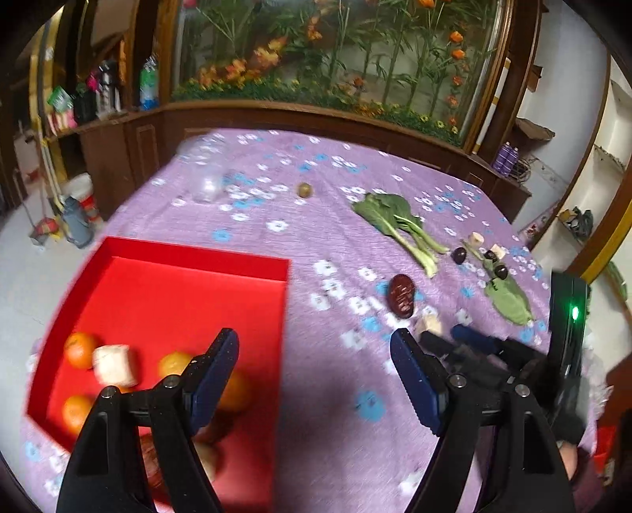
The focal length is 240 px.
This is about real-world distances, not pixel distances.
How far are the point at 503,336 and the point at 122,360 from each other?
0.429 meters

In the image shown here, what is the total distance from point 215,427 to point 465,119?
1694mm

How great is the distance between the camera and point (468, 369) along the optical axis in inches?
5.20

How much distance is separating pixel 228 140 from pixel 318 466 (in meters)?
0.619

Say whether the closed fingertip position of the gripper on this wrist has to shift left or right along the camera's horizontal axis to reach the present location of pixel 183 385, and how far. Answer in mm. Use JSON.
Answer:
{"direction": "left", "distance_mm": 47}

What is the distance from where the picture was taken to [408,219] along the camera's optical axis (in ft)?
1.223

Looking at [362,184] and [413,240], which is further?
[362,184]

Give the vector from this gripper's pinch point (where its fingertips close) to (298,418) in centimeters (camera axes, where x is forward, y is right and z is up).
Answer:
(3.5, -1.3, -8.6)

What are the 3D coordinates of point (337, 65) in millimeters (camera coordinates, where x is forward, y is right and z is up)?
(928, 114, 1028)

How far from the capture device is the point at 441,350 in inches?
6.95

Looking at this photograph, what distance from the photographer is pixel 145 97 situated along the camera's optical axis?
2.697 ft

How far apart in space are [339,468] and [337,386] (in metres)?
0.074

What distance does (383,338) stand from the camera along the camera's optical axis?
23.0 cm

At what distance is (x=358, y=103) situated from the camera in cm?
106.8

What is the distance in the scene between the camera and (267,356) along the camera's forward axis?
19.7 centimetres

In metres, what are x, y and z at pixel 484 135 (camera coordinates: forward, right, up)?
(1.168, 1.140, 0.879)

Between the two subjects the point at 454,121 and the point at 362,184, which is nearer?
the point at 362,184

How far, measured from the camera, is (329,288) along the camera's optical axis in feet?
0.861

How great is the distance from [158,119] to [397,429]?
5.078ft

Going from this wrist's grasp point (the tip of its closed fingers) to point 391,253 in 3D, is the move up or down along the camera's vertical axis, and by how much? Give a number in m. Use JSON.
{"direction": "up", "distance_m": 0.051}

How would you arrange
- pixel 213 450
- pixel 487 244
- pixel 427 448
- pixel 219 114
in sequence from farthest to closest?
1. pixel 219 114
2. pixel 487 244
3. pixel 427 448
4. pixel 213 450

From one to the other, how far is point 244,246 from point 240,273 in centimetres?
4.8

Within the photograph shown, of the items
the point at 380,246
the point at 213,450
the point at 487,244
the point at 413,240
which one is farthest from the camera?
the point at 487,244

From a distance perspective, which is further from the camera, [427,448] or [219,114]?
[219,114]

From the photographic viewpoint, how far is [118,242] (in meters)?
0.216

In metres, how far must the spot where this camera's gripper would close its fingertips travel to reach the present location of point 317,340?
0.094

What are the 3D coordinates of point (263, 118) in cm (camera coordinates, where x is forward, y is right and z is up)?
(106.1, -26.6, 75.3)
